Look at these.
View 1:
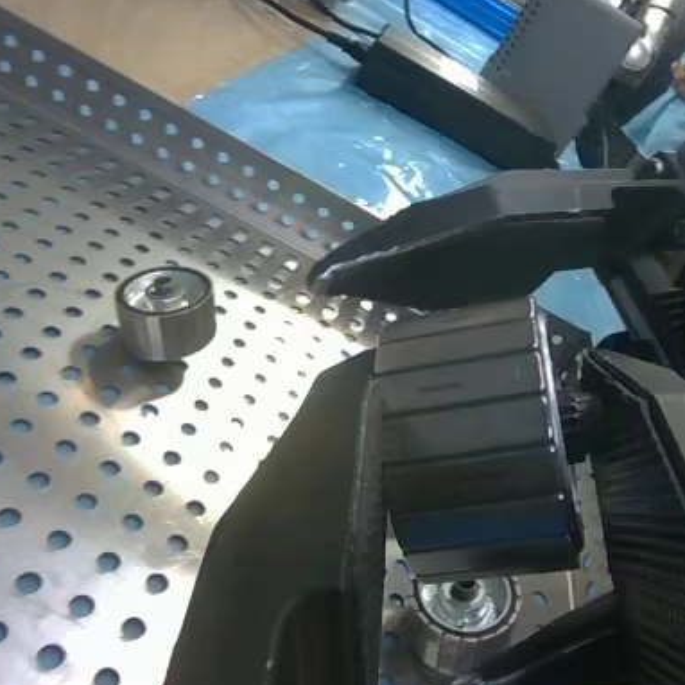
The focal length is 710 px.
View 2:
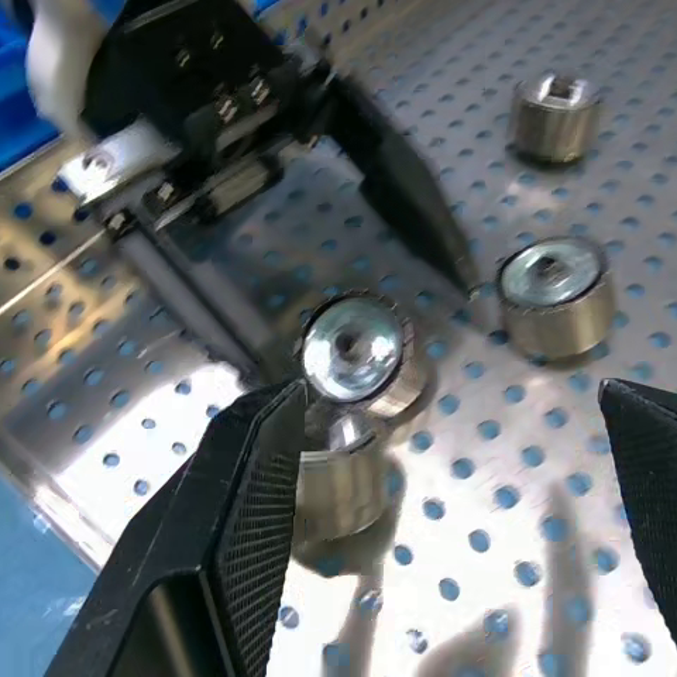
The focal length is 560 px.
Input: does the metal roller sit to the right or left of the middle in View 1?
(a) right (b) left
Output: (b) left
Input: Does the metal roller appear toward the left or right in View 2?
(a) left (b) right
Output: (b) right
